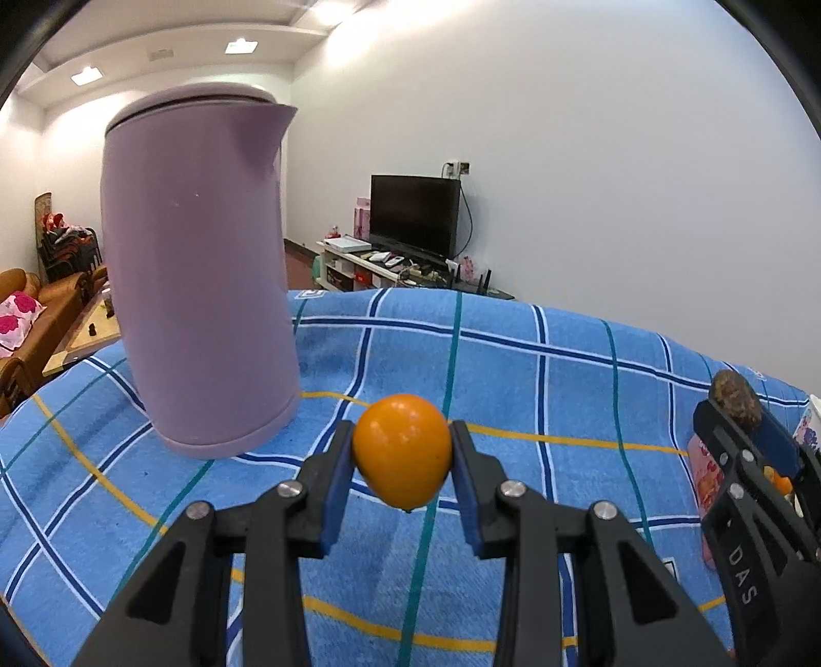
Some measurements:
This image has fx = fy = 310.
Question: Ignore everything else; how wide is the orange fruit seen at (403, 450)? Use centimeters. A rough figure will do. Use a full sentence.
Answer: The orange fruit seen at (403, 450) measures 4cm across.

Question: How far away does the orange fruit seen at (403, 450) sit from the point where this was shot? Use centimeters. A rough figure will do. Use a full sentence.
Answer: The picture puts the orange fruit seen at (403, 450) at a depth of 9cm.

